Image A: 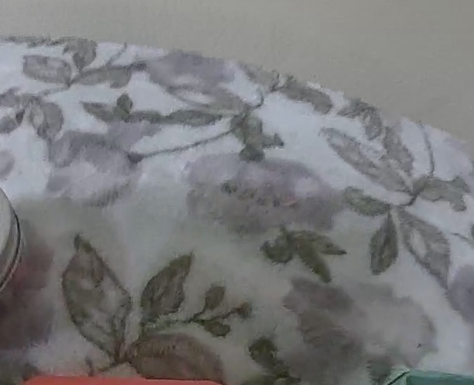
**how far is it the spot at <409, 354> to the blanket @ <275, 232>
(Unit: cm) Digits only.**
7.7

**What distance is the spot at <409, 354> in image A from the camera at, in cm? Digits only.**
16.0

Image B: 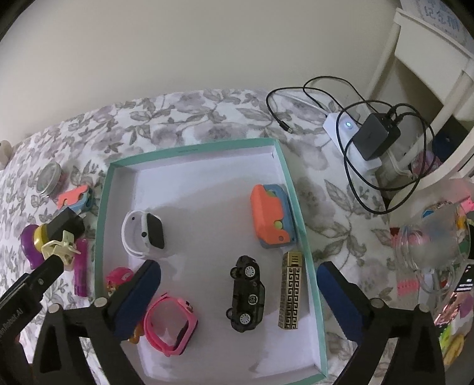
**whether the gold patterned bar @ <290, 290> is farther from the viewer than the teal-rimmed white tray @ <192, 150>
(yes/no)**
no

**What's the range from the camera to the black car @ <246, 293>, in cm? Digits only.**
15.2

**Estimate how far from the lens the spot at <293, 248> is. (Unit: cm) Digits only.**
20.1

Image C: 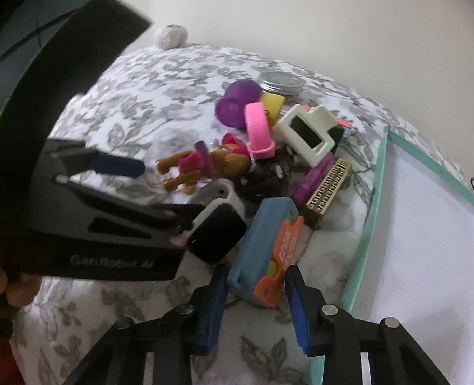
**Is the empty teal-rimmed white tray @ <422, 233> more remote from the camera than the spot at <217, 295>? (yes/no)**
yes

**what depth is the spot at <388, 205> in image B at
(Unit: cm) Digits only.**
23.3

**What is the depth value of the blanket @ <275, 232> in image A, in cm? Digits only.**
19.1

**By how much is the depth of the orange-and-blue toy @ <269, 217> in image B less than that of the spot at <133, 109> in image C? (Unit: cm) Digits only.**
8.0

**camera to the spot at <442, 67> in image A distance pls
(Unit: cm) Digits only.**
28.1

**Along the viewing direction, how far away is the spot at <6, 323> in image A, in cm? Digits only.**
14.3

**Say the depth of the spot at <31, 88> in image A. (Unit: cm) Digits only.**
25.4

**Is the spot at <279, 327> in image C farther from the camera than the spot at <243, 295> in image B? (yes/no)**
no

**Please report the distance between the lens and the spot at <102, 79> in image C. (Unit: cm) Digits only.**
41.2

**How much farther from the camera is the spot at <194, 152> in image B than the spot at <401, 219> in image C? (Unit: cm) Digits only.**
8.2

